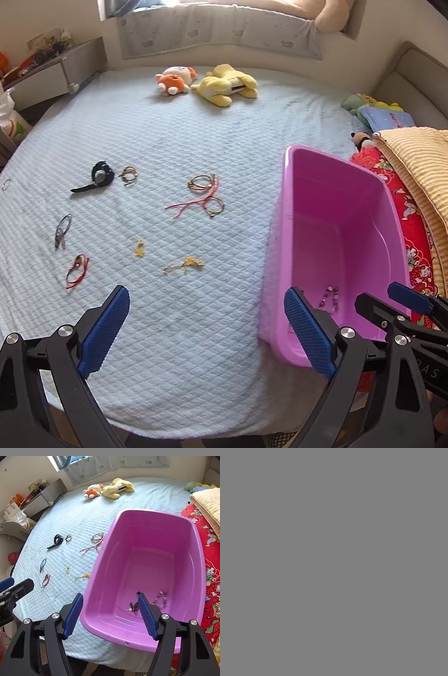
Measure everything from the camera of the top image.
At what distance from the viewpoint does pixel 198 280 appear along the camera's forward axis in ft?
1.331

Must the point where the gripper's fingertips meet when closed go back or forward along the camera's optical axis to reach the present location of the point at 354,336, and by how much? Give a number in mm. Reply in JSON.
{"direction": "back", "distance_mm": 57}

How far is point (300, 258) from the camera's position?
0.450 m

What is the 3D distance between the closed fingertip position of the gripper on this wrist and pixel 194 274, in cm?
29.3

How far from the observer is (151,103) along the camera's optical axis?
699 millimetres

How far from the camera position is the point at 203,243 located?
17.56 inches

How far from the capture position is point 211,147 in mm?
592

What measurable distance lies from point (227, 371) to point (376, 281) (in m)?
0.335

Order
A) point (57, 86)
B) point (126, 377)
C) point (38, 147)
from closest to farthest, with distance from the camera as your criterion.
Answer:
point (126, 377)
point (38, 147)
point (57, 86)

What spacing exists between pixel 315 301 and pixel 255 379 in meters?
0.203

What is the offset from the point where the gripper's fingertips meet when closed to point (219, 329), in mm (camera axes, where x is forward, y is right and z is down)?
(231, 4, 159)

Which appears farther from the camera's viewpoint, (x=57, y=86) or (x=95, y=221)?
(x=57, y=86)

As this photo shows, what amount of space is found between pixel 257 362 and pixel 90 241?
43.9 centimetres

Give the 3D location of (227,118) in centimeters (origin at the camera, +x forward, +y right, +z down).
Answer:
(67.6, 1.8, -36.9)

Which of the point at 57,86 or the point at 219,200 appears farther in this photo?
the point at 57,86

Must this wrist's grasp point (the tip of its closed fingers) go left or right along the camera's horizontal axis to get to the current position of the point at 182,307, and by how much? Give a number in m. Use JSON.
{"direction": "left", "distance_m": 0.067}

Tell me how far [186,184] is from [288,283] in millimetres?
372

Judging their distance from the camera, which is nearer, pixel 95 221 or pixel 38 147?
pixel 95 221

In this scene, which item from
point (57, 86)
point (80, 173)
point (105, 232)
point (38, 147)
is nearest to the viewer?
point (105, 232)

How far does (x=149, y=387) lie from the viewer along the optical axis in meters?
0.284

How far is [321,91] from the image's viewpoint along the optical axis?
3.035ft

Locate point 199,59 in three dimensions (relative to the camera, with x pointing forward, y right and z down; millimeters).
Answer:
(931, -116, -939)

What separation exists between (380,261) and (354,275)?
3.38 inches

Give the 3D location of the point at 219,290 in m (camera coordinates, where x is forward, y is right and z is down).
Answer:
(0.399, -0.007, 0.131)

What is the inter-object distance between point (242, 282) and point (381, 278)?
28.5 cm

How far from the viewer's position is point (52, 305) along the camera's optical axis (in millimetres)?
326

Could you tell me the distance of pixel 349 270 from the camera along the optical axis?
42.8 centimetres
